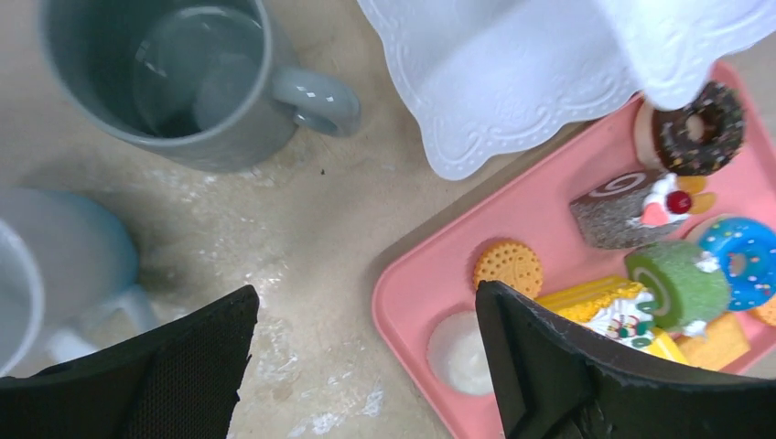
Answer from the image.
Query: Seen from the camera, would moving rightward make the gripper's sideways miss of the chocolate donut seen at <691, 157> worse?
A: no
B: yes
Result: A: no
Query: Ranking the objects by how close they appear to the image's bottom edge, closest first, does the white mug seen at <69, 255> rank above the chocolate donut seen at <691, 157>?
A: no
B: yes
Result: B: yes
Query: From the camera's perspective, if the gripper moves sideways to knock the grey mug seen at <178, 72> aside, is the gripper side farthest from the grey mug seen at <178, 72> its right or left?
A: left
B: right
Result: B: right
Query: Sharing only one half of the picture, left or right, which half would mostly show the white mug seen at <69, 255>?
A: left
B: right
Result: A: left
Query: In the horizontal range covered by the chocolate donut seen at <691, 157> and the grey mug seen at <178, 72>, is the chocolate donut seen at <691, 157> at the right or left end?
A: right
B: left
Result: A: right
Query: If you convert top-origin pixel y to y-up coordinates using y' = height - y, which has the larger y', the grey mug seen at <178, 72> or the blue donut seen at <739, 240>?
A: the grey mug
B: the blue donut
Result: A: the grey mug
